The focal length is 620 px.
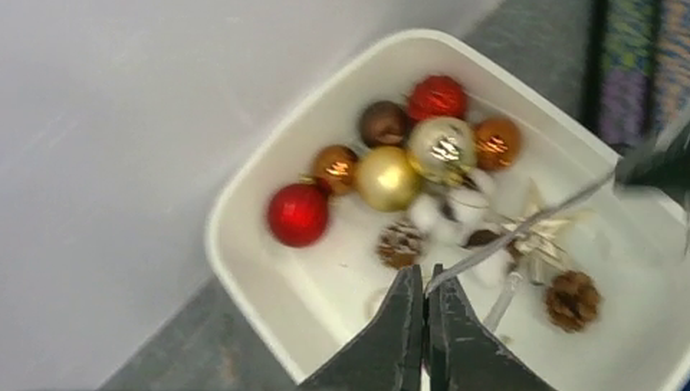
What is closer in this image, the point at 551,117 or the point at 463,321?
the point at 463,321

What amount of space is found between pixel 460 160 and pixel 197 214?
22.7 centimetres

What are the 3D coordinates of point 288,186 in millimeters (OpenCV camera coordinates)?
(-48, -8, 560)

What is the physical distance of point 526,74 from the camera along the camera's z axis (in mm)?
565

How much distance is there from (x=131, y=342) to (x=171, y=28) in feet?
1.031

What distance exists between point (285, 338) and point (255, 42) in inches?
8.75

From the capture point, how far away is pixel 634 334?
17.62 inches

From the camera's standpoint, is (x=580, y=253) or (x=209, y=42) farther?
(x=580, y=253)

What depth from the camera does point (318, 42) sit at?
511mm

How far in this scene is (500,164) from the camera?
51.6cm

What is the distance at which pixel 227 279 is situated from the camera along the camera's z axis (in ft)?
1.662

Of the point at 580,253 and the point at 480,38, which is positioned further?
the point at 480,38

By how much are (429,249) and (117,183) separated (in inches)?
9.73

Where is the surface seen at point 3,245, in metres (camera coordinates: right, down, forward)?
(-0.225, 0.033, 0.449)

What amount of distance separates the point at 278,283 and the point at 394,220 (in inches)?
4.56

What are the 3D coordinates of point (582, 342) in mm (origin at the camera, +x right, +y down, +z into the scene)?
(185, 115, 462)

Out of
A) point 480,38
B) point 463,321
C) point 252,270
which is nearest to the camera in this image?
point 463,321

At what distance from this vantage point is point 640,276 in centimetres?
45.8

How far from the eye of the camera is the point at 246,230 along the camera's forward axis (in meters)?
0.555

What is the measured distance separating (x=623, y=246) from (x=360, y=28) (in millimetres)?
281

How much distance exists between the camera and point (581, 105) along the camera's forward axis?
499mm

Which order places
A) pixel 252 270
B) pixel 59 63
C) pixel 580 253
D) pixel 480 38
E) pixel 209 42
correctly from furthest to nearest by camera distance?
pixel 480 38 → pixel 252 270 → pixel 580 253 → pixel 209 42 → pixel 59 63

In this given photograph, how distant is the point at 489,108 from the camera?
53.6 centimetres
